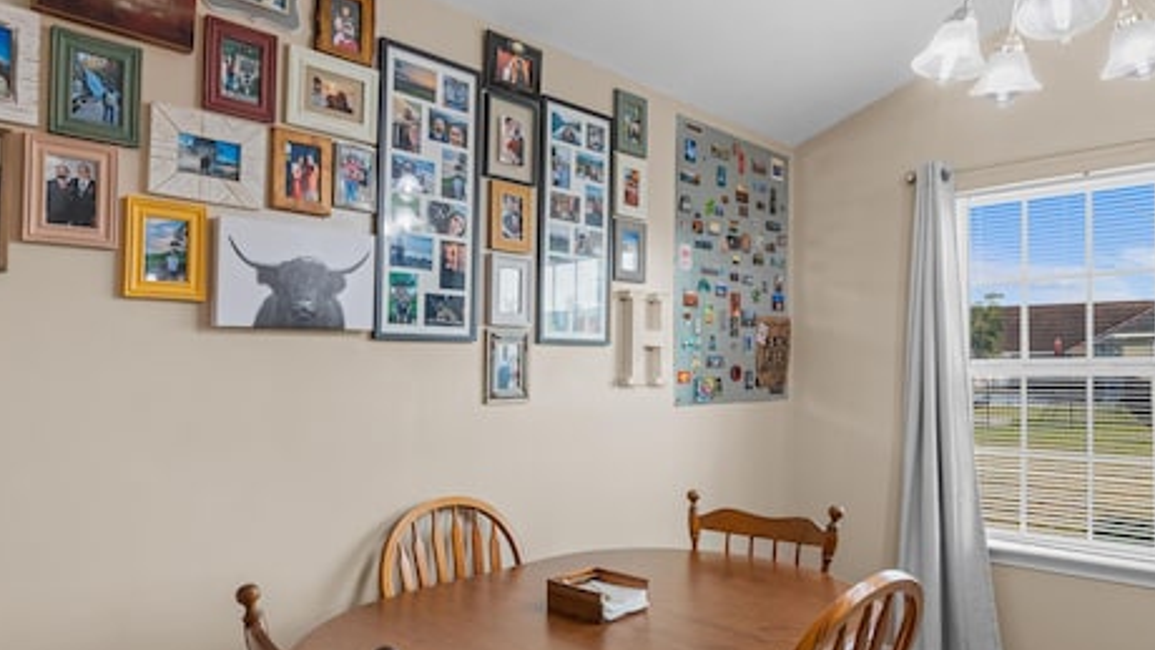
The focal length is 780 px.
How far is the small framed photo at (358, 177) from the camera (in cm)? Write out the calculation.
Opposite edges: (357, 143), (355, 211)
Physical size ≈ 17.9 cm
Size in the image = √((357 - 355)² + (211 - 143)²) = 68 px
Depth = focal length · physical size / size in the image = 780 · 17.9 / 68 = 205.3 cm
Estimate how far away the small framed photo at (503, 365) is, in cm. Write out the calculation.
Opposite edges: (507, 328), (505, 402)
Physical size ≈ 22.5 cm
Size in the image = √((507 - 505)² + (402 - 328)²) = 74 px
Depth = focal length · physical size / size in the image = 780 · 22.5 / 74 = 237.2 cm
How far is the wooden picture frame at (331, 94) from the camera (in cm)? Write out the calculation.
Opposite edges: (288, 44), (374, 143)
Physical size ≈ 33.3 cm
Size in the image = √((374 - 288)² + (143 - 44)²) = 131 px
Depth = focal length · physical size / size in the image = 780 · 33.3 / 131 = 198.3 cm
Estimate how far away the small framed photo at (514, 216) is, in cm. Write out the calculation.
Opposite edges: (511, 181), (511, 253)
Physical size ≈ 22.0 cm
Size in the image = 253 - 181 = 72 px
Depth = focal length · physical size / size in the image = 780 · 22.0 / 72 = 238.3 cm
